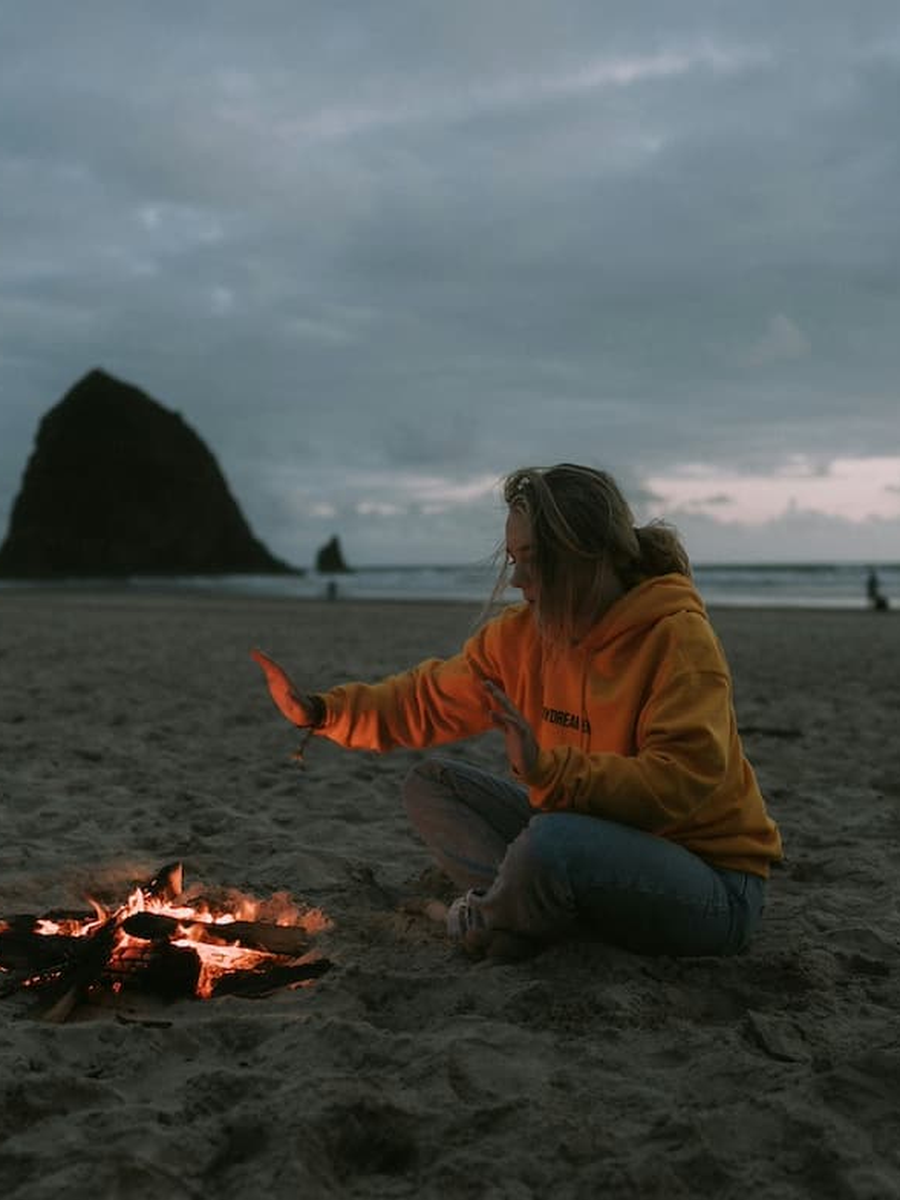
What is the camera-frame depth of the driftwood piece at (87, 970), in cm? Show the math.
Edge pixels: (113, 918), (55, 1022)
True span across the view ≈ 32.7 cm
Apparent span = √((113 − 55)² + (1022 − 918)²) = 119 px
Focal length ≈ 1040 px
Depth = focal length × true span ÷ apparent span = 1040 × 32.7 ÷ 119 = 285.8 cm
